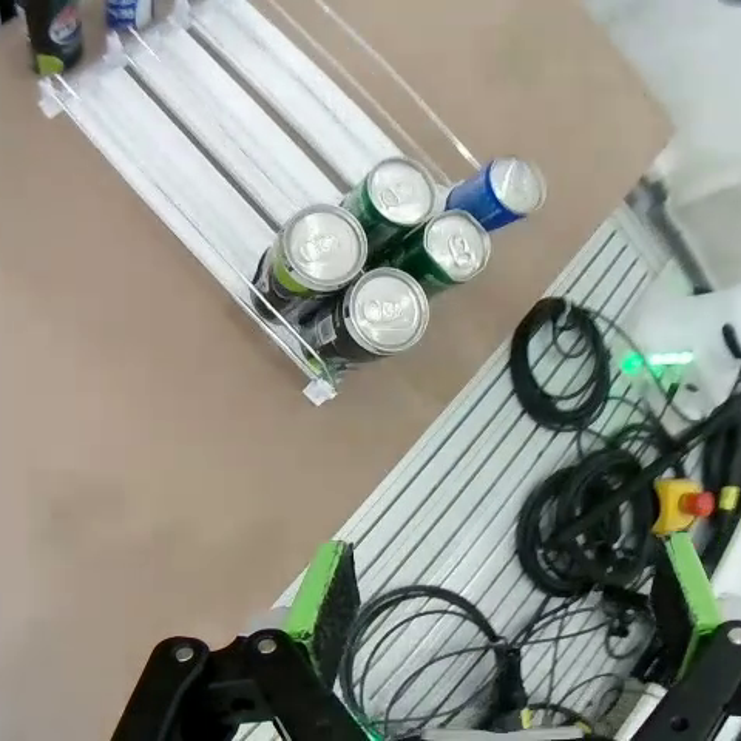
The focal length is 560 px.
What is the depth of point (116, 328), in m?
0.404
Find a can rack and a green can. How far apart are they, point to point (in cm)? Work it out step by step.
Can rack: pixel (176, 101), depth ≈ 42.8 cm
Green can: pixel (392, 199), depth ≈ 36.2 cm
Offset across the image ≈ 23.8 cm
Depth offset = 42.8 - 36.2 = 6.6 cm
Total distance = sqrt(offset across the image^2 + depth offset^2) = sqrt(23.8^2 + 6.6^2) = 24.7 cm
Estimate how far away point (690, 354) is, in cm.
76.0
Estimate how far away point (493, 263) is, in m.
0.564
